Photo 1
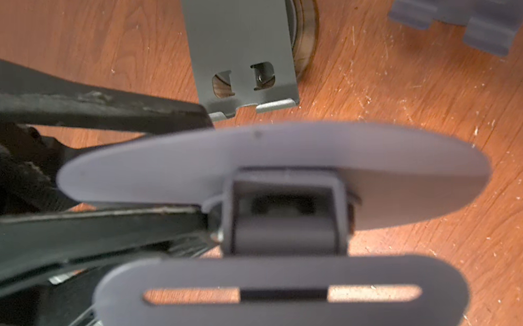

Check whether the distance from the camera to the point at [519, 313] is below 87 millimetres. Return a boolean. false
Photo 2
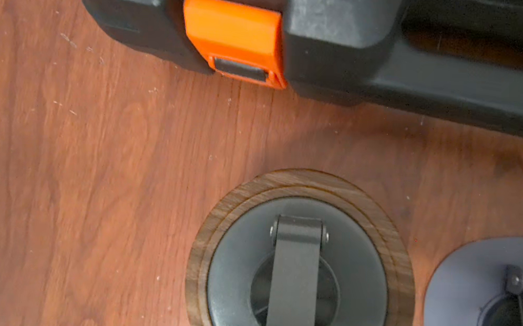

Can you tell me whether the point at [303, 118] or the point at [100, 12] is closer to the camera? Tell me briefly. The point at [100, 12], it seems.
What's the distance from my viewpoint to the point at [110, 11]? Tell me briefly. It's about 135 millimetres away.
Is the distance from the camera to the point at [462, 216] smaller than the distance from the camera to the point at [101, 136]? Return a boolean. true
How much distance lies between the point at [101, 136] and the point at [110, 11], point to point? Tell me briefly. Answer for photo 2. Straight line: 89 millimetres.
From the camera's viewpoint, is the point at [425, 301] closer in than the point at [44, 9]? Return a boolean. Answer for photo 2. true
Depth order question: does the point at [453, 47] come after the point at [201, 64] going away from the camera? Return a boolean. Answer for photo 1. false
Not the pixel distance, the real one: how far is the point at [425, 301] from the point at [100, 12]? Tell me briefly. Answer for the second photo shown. Around 180 millimetres.
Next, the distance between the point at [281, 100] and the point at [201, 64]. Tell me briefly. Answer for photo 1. I'd say 59 millimetres.
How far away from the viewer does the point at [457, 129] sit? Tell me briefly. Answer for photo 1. Around 201 millimetres.
